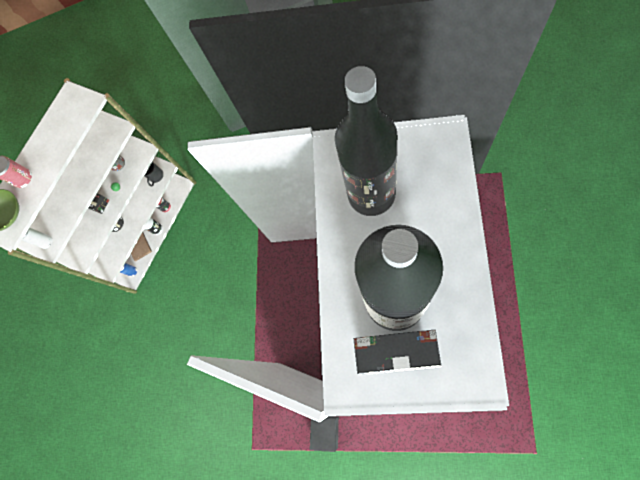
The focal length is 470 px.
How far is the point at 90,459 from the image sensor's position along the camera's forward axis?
2.145 m

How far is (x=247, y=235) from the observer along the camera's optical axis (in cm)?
233.7

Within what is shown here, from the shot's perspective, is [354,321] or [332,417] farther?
[332,417]

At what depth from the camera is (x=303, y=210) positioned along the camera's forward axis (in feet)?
3.729

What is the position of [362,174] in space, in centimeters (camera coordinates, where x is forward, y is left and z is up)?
(57.8, -5.3, 8.1)

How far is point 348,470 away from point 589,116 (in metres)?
1.985

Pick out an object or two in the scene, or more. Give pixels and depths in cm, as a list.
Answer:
- bottle (367, 147): 53.1 cm
- box (397, 352): 50.0 cm

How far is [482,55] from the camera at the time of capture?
1069mm

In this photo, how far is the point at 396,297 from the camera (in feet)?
1.446

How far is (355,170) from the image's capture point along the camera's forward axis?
1.876 ft

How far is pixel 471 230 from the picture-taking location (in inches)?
27.59

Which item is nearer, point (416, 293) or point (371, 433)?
point (416, 293)

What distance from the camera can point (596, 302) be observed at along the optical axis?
6.632 feet

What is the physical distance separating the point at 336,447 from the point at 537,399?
3.857ft

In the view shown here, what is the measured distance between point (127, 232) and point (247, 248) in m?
0.565

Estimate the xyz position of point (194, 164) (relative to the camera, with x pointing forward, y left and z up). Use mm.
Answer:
(2491, 669, 403)

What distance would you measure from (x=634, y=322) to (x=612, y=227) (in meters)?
0.423

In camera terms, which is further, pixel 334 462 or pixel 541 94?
pixel 541 94
